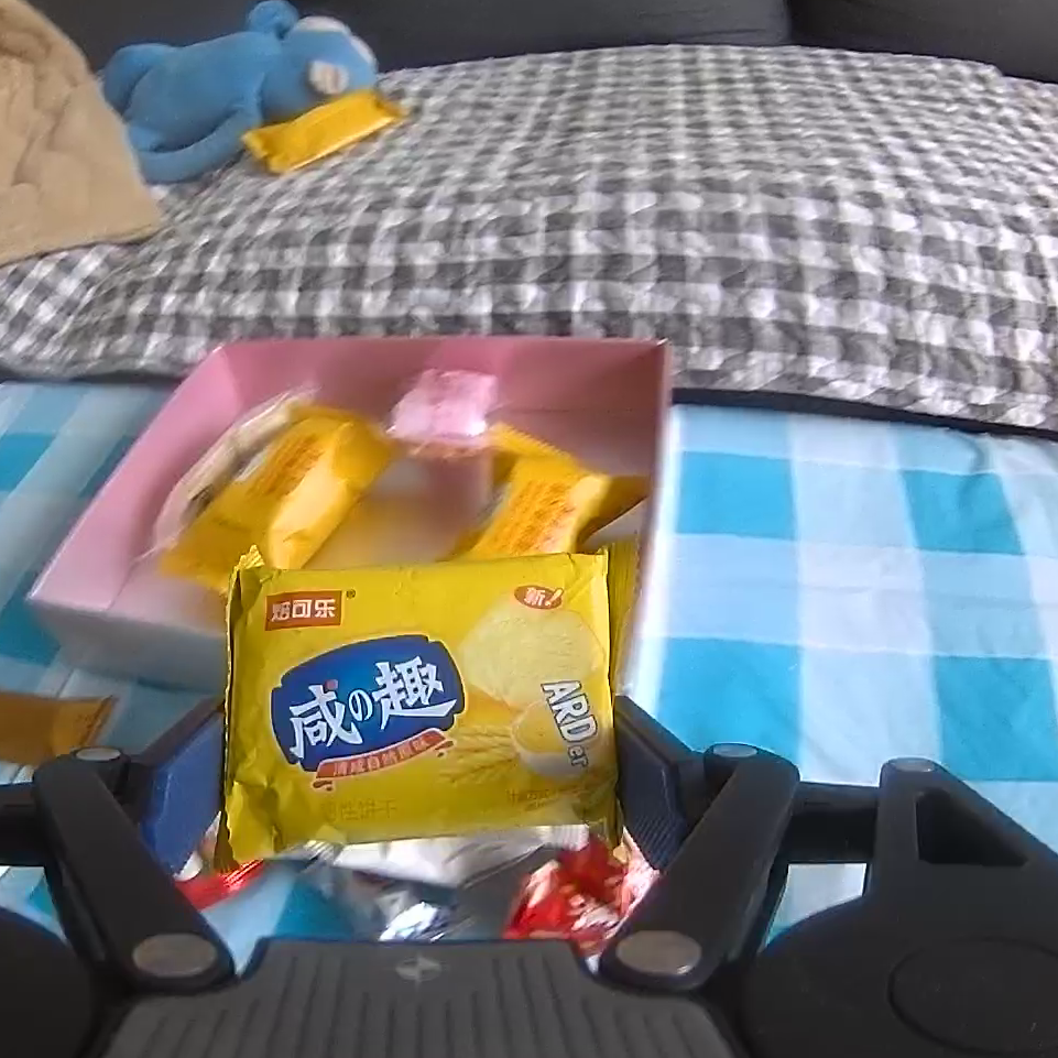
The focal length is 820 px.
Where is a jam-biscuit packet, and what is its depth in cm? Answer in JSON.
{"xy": [394, 702], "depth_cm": 12.8}
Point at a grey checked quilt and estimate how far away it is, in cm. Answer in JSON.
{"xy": [902, 231], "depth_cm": 36.8}
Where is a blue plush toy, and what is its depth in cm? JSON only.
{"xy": [186, 101], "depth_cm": 70.6}
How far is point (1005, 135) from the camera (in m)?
0.466
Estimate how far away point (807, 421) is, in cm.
38.1
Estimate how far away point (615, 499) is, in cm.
32.8
